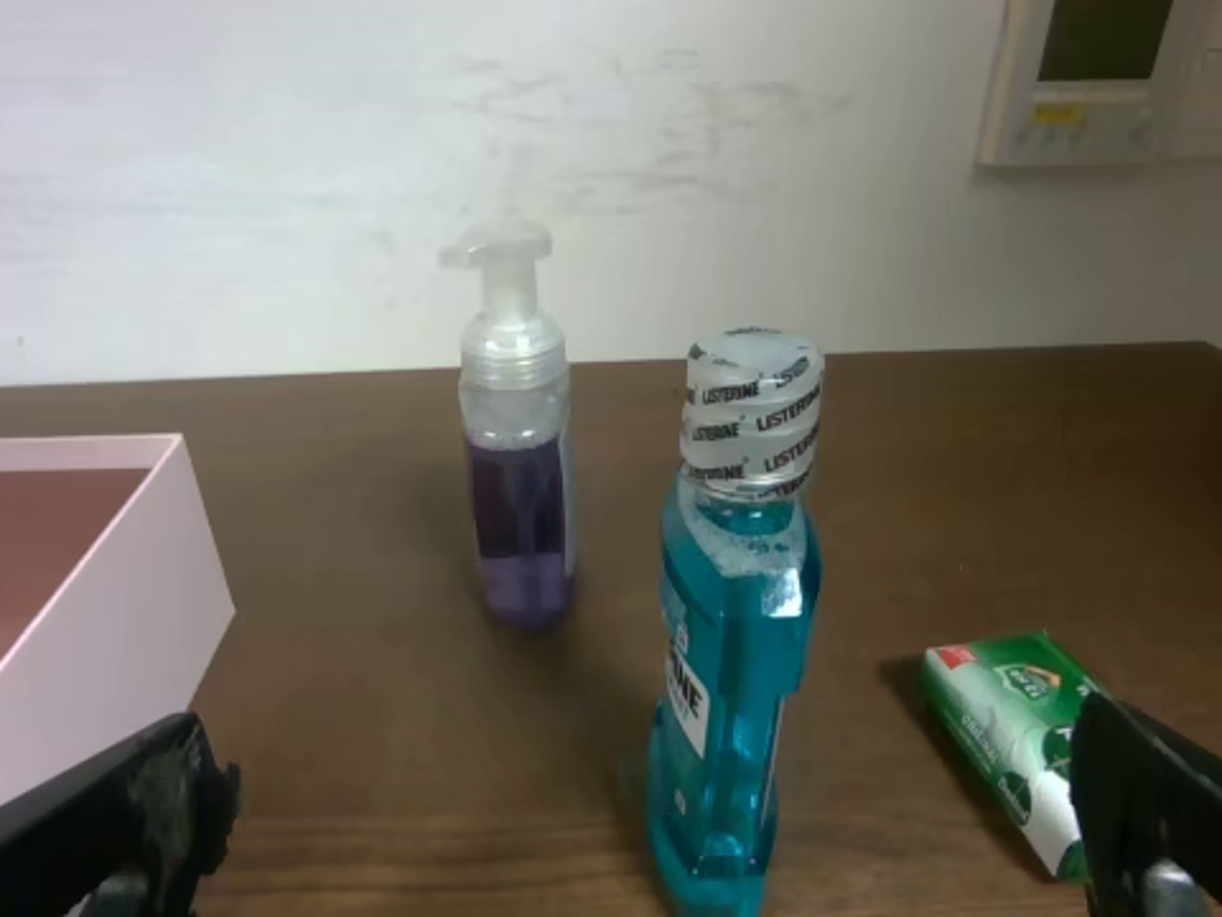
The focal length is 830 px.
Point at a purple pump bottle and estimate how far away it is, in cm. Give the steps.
Location: (518, 380)
Endpoints: (466, 431), (567, 419)
Size in pixels = √((567 - 466)² + (431 - 419)²) = 102 px
True size ≈ 4.1 cm
Distance = focal length · true size / size in pixels = 830 · 4.1 / 102 = 33.4 cm
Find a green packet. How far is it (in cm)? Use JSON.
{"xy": [1009, 686], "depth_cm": 29.3}
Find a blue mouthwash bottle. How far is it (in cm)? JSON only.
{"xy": [737, 531], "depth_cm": 19.0}
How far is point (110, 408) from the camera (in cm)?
57.0
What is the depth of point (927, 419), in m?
0.55
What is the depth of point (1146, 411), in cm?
56.1
